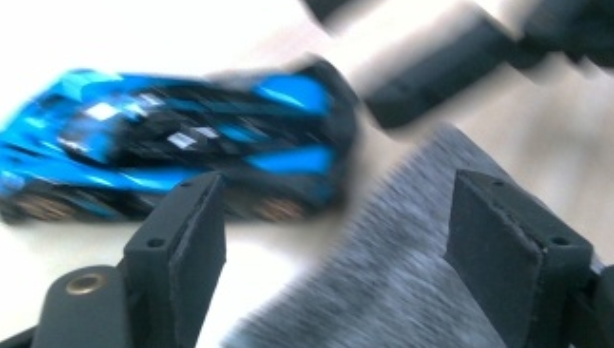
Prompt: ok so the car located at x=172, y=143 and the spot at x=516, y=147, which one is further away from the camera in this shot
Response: The spot at x=516, y=147.

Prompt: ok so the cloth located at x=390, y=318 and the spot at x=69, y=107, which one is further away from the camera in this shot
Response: The spot at x=69, y=107.

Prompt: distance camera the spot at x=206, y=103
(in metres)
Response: 0.165 metres.

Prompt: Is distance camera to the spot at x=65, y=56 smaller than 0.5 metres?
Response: Yes.

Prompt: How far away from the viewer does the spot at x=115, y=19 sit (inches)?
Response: 9.4 inches.

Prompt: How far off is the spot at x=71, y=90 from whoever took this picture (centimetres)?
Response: 17.6 centimetres.

